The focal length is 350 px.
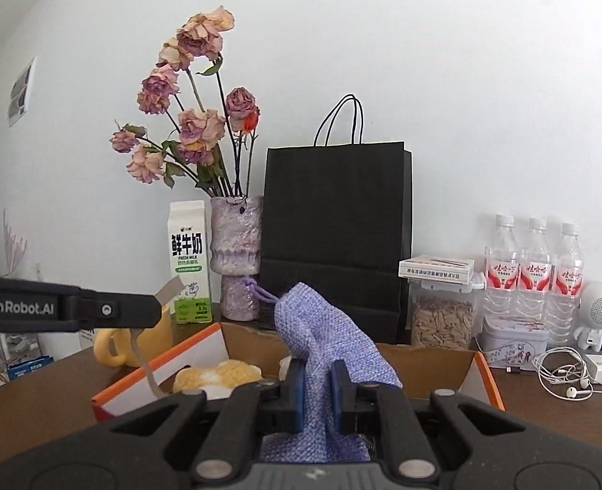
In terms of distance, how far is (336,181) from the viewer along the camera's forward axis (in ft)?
1.805

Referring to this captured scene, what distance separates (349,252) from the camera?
544 mm

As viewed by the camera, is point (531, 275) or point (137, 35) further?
point (137, 35)

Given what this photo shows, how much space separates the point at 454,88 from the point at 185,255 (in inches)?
23.00

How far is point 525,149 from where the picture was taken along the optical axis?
1.634 ft

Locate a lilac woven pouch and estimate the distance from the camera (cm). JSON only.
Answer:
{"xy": [325, 336], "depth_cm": 15.1}

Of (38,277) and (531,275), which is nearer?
(531,275)

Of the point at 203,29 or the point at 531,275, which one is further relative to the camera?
the point at 531,275

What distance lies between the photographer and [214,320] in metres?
0.651

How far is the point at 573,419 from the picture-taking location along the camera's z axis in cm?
27.1

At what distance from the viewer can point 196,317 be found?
63.5 cm

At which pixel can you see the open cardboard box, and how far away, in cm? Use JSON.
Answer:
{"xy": [437, 364], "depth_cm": 35.0}

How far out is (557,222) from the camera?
480 millimetres

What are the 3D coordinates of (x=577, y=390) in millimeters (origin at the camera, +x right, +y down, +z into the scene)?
(365, 179, 313)

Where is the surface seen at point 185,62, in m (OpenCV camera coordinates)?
(-0.216, -0.346, 0.556)

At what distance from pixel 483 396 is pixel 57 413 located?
46.9 cm

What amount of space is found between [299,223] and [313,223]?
27mm

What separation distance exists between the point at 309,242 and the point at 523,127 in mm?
439

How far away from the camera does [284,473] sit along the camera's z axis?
51 mm
